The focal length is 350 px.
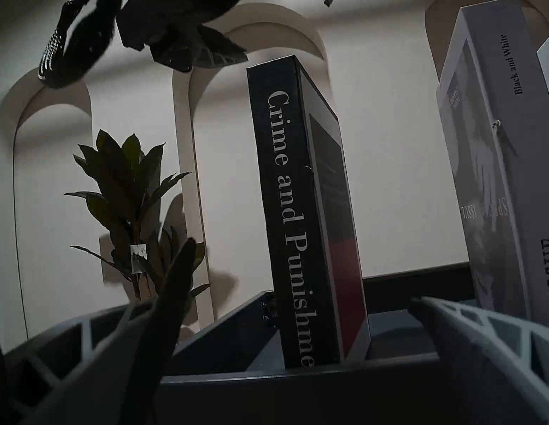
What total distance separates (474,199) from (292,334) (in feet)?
0.633

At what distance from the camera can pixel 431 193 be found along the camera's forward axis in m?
1.453

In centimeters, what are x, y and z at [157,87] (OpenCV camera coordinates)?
(-61.2, -64.1, 176.3)

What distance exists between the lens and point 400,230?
1470mm

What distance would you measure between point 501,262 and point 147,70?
1.932 m

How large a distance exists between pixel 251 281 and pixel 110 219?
2.424 feet

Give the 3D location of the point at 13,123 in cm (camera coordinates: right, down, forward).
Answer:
(-173.3, -58.2, 214.0)

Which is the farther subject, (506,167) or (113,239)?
(113,239)

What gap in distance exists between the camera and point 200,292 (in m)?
1.600

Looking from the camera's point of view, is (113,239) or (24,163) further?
(24,163)

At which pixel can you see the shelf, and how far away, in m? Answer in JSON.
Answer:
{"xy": [297, 391], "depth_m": 0.184}

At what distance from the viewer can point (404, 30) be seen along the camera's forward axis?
1527mm

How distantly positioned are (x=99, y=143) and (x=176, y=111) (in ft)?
1.548

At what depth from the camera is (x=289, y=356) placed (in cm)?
24.2

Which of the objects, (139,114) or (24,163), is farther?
(24,163)

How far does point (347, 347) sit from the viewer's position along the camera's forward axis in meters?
0.257

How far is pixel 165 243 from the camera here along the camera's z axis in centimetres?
164.5

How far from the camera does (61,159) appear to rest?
207.2cm
